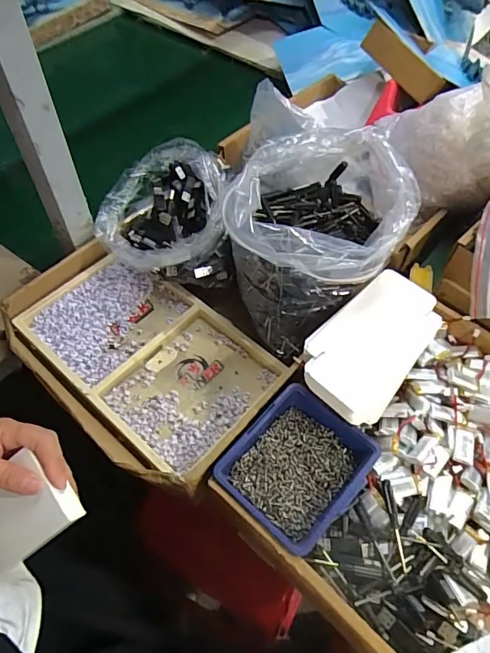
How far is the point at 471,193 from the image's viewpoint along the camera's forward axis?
0.663 meters

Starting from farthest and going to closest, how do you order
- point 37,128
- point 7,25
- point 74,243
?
point 74,243, point 37,128, point 7,25

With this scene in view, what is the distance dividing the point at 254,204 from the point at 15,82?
0.273 m

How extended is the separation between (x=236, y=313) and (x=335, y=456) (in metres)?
0.254

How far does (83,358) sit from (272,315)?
0.251 metres

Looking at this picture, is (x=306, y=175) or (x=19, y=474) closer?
(x=19, y=474)

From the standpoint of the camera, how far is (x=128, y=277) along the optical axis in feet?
2.201

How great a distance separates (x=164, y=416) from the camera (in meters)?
0.558

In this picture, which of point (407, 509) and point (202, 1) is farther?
point (202, 1)

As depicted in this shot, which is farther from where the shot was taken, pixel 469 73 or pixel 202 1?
pixel 202 1

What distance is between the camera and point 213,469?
1.556ft

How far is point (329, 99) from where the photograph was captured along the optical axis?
3.096 feet

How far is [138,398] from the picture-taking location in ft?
1.875

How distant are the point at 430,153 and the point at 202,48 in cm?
77.1

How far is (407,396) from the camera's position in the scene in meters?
0.547

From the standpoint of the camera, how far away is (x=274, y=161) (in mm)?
568

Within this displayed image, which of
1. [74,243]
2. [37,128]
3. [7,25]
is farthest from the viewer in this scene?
[74,243]

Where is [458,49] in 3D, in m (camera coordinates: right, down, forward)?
(0.436, -0.564, 0.930)

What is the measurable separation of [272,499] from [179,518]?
1.018 feet

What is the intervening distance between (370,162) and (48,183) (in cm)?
40.2

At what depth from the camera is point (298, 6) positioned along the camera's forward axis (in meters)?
1.140

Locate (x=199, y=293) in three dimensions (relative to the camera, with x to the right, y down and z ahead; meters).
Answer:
(-0.066, -0.048, 0.665)

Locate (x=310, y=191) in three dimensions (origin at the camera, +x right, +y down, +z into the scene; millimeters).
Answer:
(92, -190, 640)
